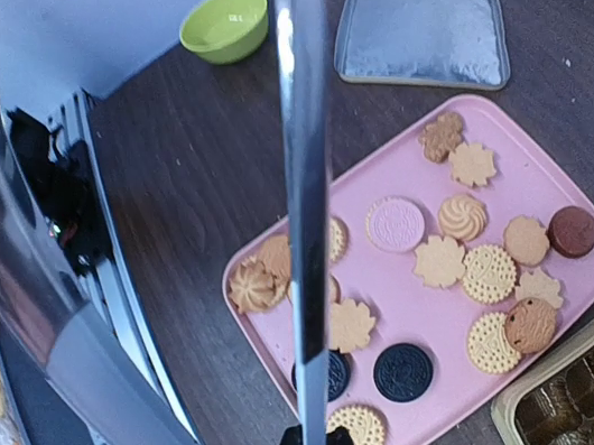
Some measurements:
Check the photo: how much farther is the surface at <7, 84> than the surface at <340, 325>? Answer in a sentence. -> The extra depth of the surface at <7, 84> over the surface at <340, 325> is 6.0 inches.
how far is the surface at <461, 289> from the surface at <344, 238> in real life
Answer in a sentence. -> Taking depth into account, the surface at <344, 238> and the surface at <461, 289> are 4.1 inches apart.
Out of the surface at <461, 289> and the surface at <423, 91>, which one is the farther away? Answer in a sentence. -> Out of the surface at <461, 289> and the surface at <423, 91>, the one further from the camera is the surface at <423, 91>.
The surface at <281, 251> is how far from the camera? Answer in a sentence. -> As far as I can tell, the surface at <281, 251> is 12.4 inches from the camera.
How far back from the lens is the surface at <344, 238>? Answer in a sentence. -> The distance from the camera to the surface at <344, 238> is 12.4 inches.
